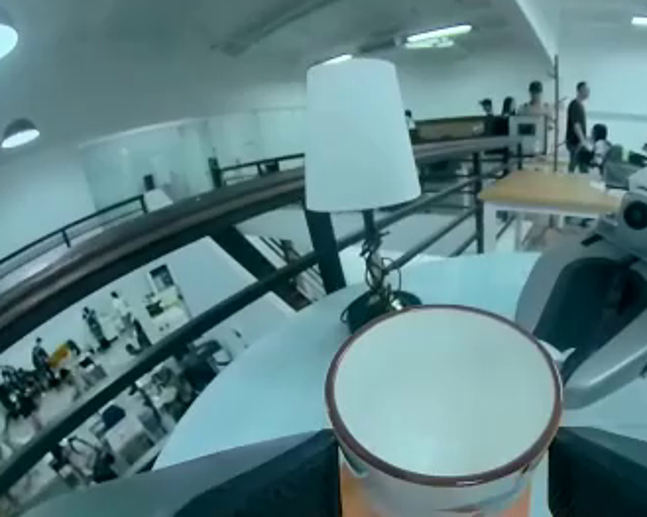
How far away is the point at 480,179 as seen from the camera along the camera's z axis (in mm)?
1562

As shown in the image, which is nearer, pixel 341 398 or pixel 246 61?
pixel 341 398

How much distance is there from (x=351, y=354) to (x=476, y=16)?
6057mm

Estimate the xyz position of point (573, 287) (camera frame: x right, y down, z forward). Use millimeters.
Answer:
(141, 15, 130)

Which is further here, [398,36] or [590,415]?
[398,36]

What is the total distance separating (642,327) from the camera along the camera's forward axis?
8.1cm

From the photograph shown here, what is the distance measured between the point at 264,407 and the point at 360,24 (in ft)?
20.204

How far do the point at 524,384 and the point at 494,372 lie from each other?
0.010 m

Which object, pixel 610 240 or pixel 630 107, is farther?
pixel 630 107

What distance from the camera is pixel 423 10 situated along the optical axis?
158.56 inches

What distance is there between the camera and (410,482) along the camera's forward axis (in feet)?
0.197

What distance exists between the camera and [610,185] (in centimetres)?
100.3

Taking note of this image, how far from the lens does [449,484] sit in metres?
0.057

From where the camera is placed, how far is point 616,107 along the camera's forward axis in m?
2.922

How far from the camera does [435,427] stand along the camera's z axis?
0.070 m

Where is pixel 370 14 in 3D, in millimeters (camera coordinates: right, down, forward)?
(448, -4067, 4337)

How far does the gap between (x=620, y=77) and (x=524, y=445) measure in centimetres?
588.5

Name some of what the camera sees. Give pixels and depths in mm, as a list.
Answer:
- cup (443, 417): 71 mm
